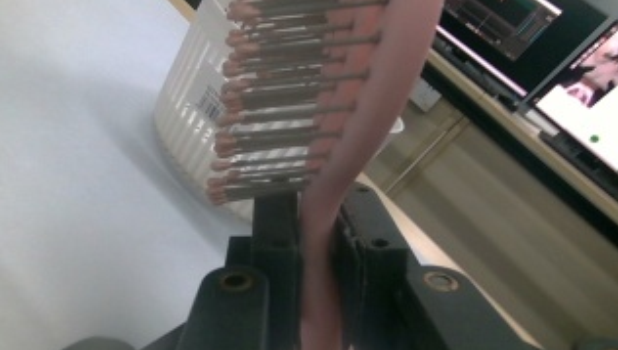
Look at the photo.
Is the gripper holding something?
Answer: Yes, a pink brush
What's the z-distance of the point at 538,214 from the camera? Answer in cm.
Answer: roughly 139.7 centimeters
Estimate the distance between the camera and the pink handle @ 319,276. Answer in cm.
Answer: roughly 8.5 centimeters
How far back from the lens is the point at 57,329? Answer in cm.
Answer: roughly 15.8 centimeters
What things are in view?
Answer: Pink hairbrush, white ribbed basket, black gripper, table, screens
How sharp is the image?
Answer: Somewhat soft and grainy
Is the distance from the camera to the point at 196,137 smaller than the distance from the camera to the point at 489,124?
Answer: yes
